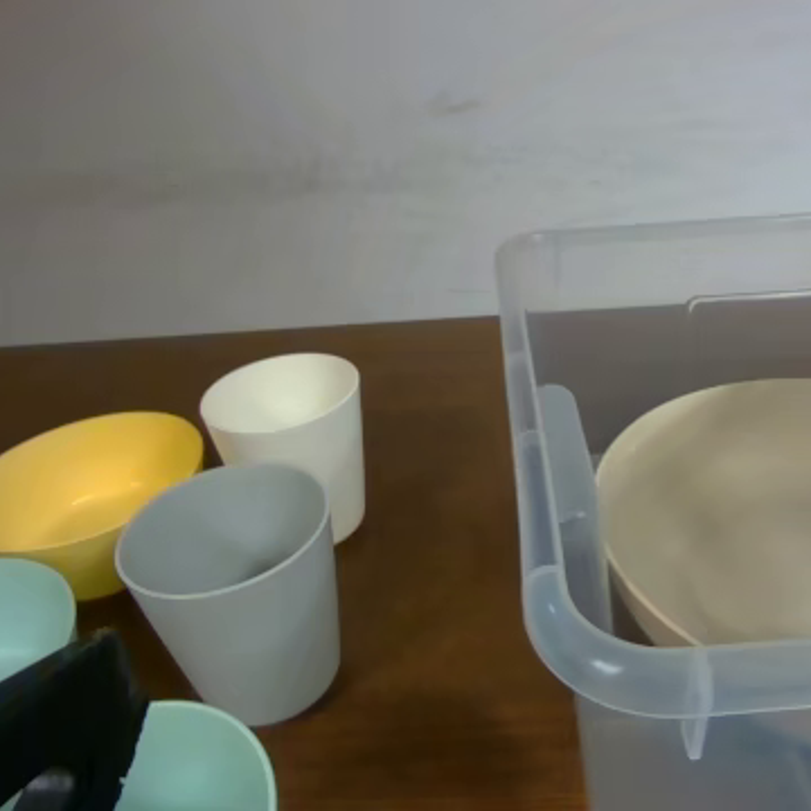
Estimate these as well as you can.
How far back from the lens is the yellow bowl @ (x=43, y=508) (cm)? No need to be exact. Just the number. 40
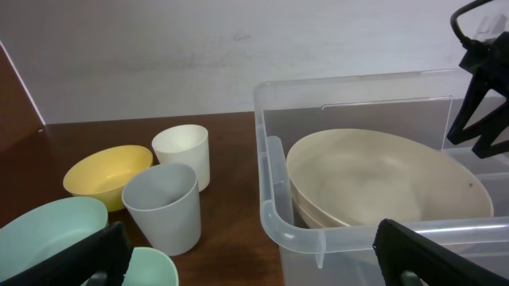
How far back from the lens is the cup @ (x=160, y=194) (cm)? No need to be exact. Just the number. 30
